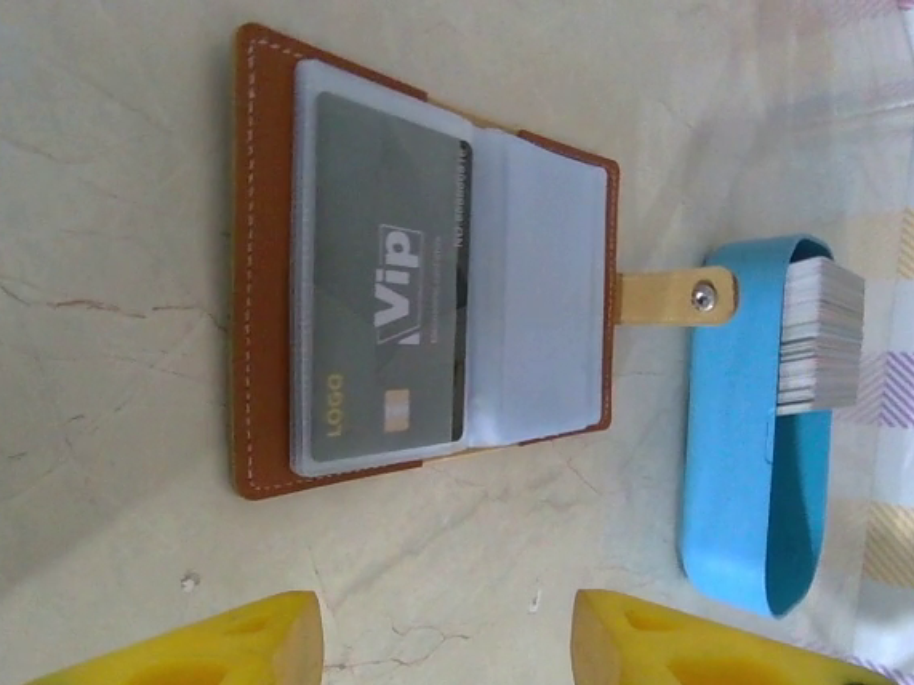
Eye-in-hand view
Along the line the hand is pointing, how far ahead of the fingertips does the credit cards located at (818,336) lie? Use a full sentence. Counting only the direction the gripper points, the credit cards located at (818,336) is ahead of the jaw tips by 18.7 cm.
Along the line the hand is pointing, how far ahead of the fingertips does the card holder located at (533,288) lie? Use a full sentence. Counting only the direction the gripper points, the card holder located at (533,288) is ahead of the jaw tips by 13.0 cm.
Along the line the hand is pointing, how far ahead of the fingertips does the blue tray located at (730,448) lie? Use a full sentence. Counting only the direction the gripper points, the blue tray located at (730,448) is ahead of the jaw tips by 18.2 cm.
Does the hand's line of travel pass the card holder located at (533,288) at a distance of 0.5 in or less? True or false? False
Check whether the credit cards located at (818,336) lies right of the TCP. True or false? True
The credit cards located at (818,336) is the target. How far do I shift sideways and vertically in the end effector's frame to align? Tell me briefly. Move 16.5 cm to the right and 2.8 cm down.
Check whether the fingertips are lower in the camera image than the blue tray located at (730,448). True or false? True.
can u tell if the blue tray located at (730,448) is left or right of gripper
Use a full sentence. The blue tray located at (730,448) is positioned to the gripper's right.
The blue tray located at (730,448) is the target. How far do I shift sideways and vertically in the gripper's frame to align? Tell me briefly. You'd move 13.5 cm to the right and 8.2 cm down.
